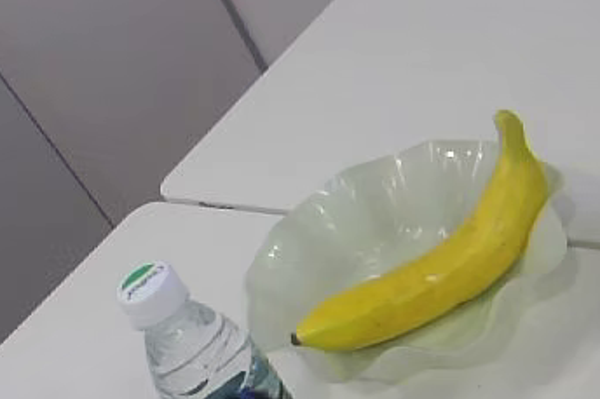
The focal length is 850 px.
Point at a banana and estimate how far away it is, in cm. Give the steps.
Pixel: (450, 265)
Endpoints: (354, 349), (535, 157)
Apparent size = sqrt((535 - 354)^2 + (349 - 157)^2) = 264 px
Actual size: about 16.4 cm
Distance = focal length * actual size / apparent size = 850 * 16.4 / 264 = 52.8 cm
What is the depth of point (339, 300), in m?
0.563
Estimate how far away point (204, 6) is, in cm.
156.4
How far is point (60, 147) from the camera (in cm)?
146.8
